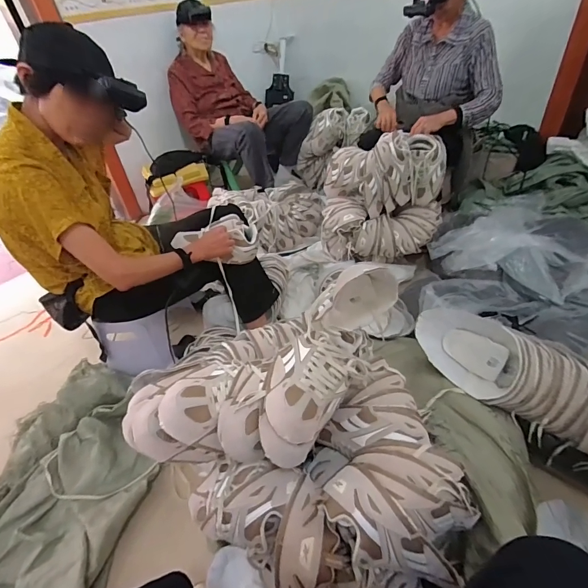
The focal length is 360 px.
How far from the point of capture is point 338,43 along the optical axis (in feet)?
6.231

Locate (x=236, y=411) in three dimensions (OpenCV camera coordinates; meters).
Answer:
(-0.092, 0.187, 0.570)

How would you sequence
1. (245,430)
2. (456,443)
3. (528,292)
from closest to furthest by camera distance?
1. (245,430)
2. (456,443)
3. (528,292)

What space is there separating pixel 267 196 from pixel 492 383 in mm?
1199

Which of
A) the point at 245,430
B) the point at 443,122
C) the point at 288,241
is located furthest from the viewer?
the point at 288,241

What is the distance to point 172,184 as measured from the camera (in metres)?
1.707

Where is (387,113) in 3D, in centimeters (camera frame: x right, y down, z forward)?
(35.4, -68.8, 134.2)

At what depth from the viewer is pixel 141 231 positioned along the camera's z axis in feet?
3.544

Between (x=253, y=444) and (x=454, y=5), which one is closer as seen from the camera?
(x=253, y=444)

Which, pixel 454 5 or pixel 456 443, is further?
pixel 454 5

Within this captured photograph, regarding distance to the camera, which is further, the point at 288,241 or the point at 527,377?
the point at 288,241

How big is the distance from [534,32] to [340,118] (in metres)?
0.813

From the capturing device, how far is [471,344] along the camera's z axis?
31.98 inches

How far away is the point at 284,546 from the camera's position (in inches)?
20.57

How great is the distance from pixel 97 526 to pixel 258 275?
2.371 feet

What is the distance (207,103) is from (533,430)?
6.064 feet

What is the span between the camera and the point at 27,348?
128.3cm

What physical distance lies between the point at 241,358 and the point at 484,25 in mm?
1296

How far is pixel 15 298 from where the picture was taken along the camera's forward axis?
145.1cm

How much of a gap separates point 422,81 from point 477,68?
184mm

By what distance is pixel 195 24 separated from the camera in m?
1.572

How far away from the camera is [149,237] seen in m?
1.092

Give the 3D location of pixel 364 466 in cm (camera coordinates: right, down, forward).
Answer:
(11.0, 27.0, 56.0)
